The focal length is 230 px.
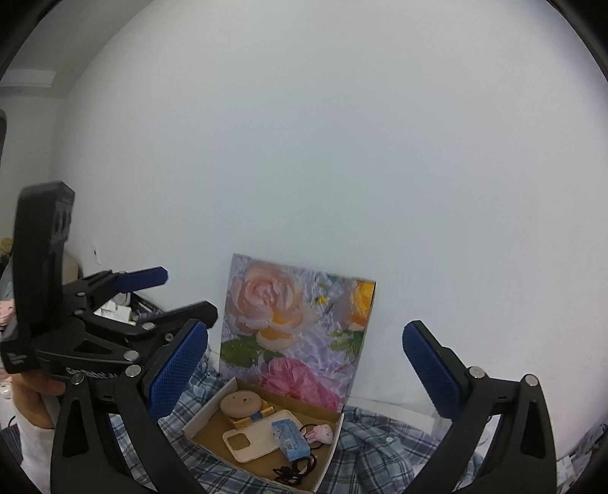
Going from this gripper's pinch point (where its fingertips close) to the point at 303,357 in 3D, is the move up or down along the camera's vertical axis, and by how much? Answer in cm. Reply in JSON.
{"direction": "down", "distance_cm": 16.1}

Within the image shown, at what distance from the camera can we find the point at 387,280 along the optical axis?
409 millimetres

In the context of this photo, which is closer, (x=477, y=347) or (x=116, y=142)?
(x=477, y=347)

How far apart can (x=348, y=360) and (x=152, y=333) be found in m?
0.371

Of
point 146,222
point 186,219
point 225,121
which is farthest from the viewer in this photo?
point 146,222

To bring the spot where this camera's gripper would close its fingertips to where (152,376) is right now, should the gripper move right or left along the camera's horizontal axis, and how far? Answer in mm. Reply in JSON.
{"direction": "left", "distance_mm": 52}

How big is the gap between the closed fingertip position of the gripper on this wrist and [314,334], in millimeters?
308

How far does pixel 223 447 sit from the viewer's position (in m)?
0.283

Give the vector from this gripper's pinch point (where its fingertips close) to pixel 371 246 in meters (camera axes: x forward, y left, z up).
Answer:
(0.281, -0.123, 0.050)

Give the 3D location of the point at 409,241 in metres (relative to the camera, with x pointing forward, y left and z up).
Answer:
(0.388, -0.190, 0.023)

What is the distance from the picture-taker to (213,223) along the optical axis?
1.666 feet

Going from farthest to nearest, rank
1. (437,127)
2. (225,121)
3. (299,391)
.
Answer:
(225,121) → (299,391) → (437,127)

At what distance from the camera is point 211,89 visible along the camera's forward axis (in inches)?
18.42

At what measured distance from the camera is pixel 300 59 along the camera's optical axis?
391mm

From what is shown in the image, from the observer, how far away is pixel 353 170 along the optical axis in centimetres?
40.2

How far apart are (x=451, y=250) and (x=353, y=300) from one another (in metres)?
0.204

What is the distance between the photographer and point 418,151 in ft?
1.176

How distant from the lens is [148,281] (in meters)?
0.181

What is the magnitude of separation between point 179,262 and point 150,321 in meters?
0.526

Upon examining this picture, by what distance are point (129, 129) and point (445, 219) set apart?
1.016 m

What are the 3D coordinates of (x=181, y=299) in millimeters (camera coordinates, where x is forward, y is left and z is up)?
(572, 335, -125)

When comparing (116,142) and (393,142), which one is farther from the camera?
(116,142)

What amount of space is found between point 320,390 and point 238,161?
1.655ft

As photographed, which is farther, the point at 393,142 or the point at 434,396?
the point at 393,142

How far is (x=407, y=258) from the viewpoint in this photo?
393 millimetres

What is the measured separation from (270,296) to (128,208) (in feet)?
1.984

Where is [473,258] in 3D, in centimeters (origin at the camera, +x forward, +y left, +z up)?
(35.1, -31.9, -0.7)
